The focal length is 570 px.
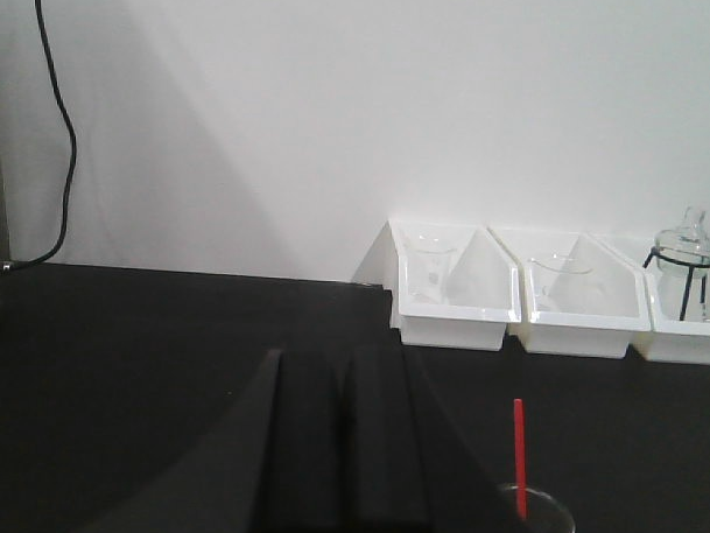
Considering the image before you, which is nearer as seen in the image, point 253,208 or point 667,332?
point 667,332

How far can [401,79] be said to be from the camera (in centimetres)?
82.7

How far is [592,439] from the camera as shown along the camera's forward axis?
59.6cm

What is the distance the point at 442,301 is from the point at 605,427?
0.304 m

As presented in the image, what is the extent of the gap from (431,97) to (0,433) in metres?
0.666

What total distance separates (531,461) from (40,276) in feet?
2.343

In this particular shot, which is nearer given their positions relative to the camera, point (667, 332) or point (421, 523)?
point (421, 523)

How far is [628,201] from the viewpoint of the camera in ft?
2.963

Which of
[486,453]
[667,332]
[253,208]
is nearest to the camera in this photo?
[486,453]

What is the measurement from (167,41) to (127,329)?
0.404 m

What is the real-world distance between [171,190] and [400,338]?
413 millimetres

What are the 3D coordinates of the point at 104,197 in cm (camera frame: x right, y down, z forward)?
(-38.1, -10.5, 86.8)

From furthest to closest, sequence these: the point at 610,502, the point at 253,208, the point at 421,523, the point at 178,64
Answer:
the point at 253,208 → the point at 178,64 → the point at 610,502 → the point at 421,523

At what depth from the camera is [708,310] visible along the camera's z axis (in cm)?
82.5

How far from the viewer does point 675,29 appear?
2.684 feet

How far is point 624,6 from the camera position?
805 mm

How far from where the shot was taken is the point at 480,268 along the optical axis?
841mm

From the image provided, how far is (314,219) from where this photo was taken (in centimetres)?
89.4

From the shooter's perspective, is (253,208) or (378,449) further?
(253,208)

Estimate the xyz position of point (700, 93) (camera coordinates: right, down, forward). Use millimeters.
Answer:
(503, -253, 850)

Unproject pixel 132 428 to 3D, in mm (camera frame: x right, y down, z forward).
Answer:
(-209, 152, 546)

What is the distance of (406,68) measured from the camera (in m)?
0.822

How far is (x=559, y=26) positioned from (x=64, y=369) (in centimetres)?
77.3
